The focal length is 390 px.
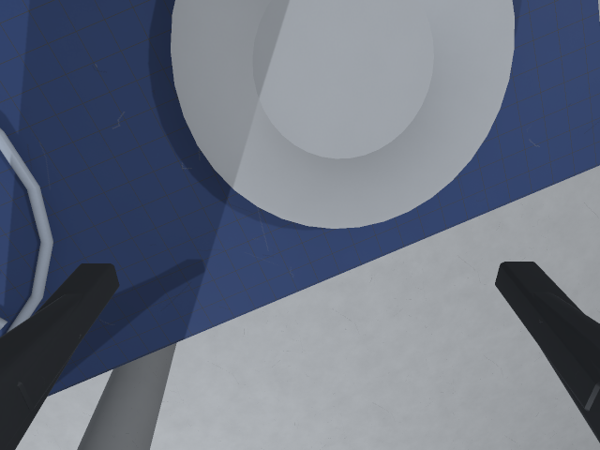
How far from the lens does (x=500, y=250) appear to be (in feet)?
3.699

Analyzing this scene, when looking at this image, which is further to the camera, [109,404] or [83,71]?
[109,404]

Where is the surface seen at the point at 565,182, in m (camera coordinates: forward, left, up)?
(1.079, -0.730, 0.117)

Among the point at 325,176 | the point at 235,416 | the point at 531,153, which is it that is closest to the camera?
the point at 325,176

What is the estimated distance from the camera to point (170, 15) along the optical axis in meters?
0.169

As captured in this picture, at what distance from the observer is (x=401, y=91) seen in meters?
0.189

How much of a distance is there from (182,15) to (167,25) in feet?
0.054

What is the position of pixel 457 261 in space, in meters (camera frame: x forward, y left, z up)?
(1.120, -0.450, -0.103)

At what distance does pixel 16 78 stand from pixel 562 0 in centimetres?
25.3

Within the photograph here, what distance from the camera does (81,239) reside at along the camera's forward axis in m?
0.197

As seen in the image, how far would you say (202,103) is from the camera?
171 millimetres

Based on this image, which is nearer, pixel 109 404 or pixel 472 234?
pixel 109 404

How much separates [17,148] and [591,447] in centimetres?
199.8

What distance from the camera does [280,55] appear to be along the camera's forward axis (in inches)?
6.94

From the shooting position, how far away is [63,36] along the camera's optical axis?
166mm

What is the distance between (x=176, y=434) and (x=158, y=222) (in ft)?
4.018

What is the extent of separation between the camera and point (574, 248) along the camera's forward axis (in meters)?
1.160
